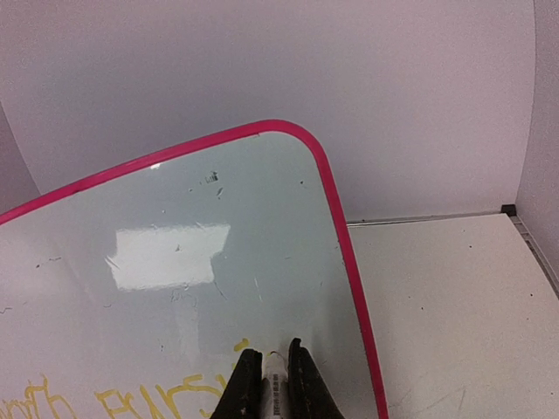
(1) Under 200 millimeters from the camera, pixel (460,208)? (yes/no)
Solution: no
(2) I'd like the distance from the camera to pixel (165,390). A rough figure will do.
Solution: around 129 millimeters
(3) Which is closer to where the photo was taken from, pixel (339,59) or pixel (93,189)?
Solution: pixel (93,189)
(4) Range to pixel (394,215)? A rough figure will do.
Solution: around 522 millimeters
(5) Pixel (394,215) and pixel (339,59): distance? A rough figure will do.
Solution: around 290 millimeters
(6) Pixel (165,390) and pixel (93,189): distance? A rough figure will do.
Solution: around 108 millimeters
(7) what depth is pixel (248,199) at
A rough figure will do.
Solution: around 135 millimeters
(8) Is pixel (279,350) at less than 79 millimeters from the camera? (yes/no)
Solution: no
